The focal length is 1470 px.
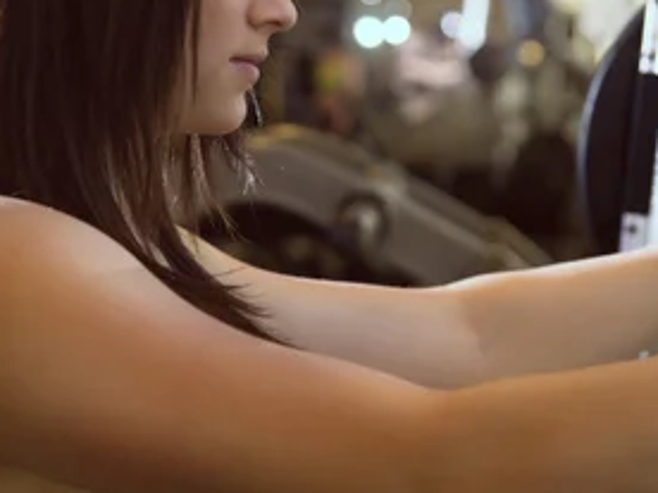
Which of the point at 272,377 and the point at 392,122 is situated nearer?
the point at 272,377

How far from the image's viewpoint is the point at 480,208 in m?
7.95

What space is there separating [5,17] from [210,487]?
328mm

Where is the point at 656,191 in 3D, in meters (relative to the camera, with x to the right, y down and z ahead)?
(0.33, -0.05, 1.46)

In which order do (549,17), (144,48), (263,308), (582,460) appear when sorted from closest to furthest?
(582,460)
(144,48)
(263,308)
(549,17)

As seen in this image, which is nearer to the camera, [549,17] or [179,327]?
[179,327]

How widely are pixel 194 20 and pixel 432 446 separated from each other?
0.34 m

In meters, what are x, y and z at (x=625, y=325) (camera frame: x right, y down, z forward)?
(0.24, 0.06, 1.18)

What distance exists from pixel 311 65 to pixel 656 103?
5.92 meters

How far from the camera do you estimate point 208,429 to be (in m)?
0.70

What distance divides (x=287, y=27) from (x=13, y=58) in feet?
0.61

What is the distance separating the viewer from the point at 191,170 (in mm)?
1150

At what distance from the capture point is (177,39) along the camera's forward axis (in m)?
0.88

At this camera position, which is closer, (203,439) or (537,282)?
(203,439)

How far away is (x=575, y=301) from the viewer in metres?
1.19

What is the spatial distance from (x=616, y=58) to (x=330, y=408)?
107 centimetres

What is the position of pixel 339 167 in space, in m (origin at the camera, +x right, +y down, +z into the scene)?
(0.03, -0.20, 3.63)

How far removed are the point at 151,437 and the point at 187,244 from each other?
1.33 ft

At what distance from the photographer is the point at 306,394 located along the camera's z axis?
0.70 meters

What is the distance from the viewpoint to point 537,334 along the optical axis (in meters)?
1.21

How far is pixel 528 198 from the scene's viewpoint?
730cm

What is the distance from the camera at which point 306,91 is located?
292 inches

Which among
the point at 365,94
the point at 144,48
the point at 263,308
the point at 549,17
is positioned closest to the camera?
the point at 144,48
